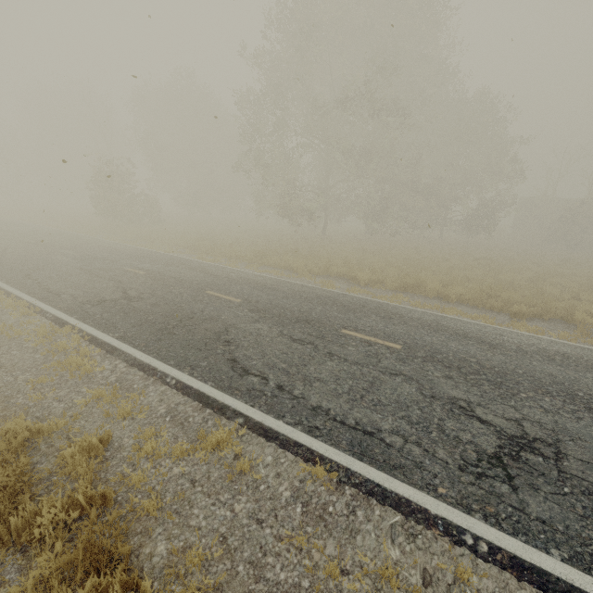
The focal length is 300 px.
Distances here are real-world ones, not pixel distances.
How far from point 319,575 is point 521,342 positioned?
306 inches

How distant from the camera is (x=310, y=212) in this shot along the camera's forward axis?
22.4m

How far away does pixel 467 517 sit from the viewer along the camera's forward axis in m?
3.37

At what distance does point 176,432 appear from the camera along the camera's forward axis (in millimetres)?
4500

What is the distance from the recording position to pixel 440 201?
2556 cm

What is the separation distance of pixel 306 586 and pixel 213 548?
3.25ft

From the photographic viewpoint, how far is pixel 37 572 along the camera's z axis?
237 cm

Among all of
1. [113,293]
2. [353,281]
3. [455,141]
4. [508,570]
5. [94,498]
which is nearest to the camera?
[508,570]

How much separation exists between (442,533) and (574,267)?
25447mm

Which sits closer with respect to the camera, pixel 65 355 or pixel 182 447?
pixel 182 447

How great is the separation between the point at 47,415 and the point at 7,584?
8.11ft

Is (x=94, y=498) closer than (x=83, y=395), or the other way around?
(x=94, y=498)

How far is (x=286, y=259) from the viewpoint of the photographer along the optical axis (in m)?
15.6

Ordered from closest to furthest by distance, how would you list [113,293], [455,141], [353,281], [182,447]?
[182,447] → [113,293] → [353,281] → [455,141]

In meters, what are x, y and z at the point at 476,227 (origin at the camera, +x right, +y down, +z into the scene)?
(16.31, -6.25, 26.83)

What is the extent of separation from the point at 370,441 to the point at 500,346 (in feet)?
17.1

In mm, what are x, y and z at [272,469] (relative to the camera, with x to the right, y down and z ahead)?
(-315, 2306, 3957)

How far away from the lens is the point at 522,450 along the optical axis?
425 centimetres

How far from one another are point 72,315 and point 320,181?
24.9 m

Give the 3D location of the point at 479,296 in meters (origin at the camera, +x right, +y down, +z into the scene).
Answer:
(6.86, -0.02, 11.11)

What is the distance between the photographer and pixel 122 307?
8.47m
